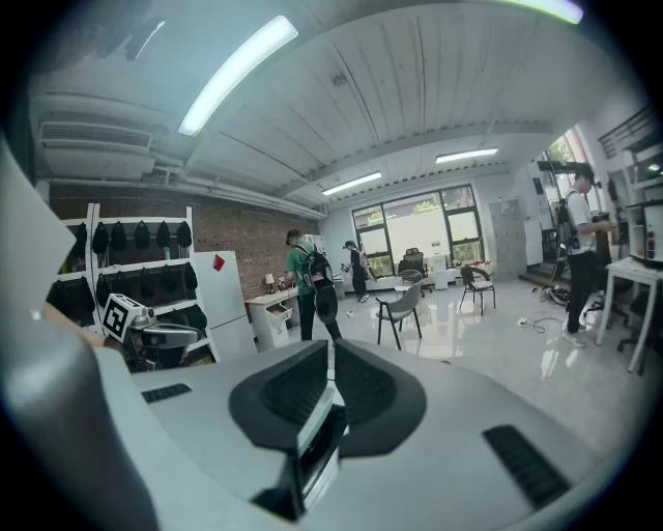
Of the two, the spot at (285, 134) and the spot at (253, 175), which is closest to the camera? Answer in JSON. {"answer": "spot at (285, 134)"}
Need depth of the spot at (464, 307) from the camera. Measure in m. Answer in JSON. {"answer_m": 2.06}
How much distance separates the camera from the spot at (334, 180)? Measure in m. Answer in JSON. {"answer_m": 3.25}
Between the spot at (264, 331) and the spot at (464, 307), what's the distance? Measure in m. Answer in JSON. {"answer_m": 3.28}
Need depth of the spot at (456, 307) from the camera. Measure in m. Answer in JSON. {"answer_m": 2.16}
